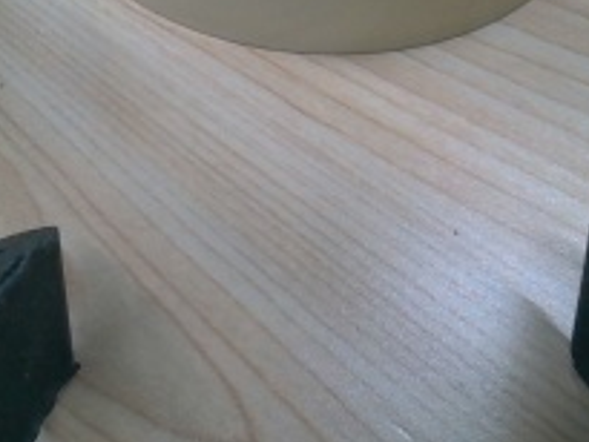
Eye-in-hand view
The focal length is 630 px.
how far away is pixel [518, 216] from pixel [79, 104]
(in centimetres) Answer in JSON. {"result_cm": 8.7}
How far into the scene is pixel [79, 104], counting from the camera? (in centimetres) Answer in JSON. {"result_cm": 12.4}
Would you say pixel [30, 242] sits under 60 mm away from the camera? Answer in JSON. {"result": false}
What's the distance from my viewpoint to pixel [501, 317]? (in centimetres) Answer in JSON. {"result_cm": 10.6}
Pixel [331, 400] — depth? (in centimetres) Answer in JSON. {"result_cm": 9.8}
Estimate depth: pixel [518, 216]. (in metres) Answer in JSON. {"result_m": 0.115}
